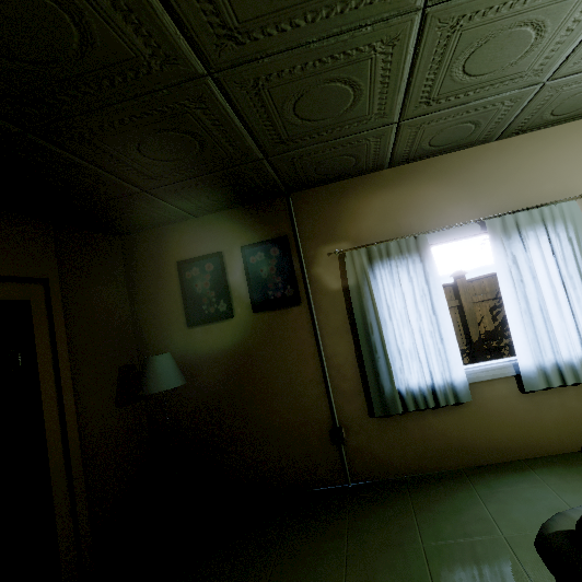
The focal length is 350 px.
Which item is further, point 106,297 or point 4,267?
point 106,297

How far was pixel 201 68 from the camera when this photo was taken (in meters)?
1.56

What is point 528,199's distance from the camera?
3.05 m

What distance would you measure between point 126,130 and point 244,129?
67cm

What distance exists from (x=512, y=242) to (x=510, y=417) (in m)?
1.54

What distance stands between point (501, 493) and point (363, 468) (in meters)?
1.11

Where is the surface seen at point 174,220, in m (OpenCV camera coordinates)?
(-1.19, -0.73, 3.61)

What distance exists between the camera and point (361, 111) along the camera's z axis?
2164 millimetres

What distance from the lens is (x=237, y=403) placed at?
3532 millimetres

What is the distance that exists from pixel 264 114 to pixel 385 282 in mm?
1876

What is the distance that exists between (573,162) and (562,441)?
245 centimetres

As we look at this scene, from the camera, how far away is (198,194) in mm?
3035

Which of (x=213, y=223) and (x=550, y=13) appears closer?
(x=550, y=13)

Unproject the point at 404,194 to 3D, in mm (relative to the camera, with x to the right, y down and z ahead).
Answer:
(1090, -934, 3262)

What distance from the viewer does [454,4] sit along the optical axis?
1.43m

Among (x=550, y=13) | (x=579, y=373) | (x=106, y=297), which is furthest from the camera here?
(x=106, y=297)

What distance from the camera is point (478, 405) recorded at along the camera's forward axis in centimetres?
311

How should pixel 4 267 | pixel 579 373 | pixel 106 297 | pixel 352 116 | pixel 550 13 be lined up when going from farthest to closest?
pixel 106 297 > pixel 579 373 > pixel 4 267 > pixel 352 116 > pixel 550 13

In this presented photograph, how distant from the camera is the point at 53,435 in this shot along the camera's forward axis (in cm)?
264

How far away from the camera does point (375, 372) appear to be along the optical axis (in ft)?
10.6

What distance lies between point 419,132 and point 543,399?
2508 millimetres

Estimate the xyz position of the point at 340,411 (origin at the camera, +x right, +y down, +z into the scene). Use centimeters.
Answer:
(47, 112, 334)

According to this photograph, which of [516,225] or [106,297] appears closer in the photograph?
[516,225]
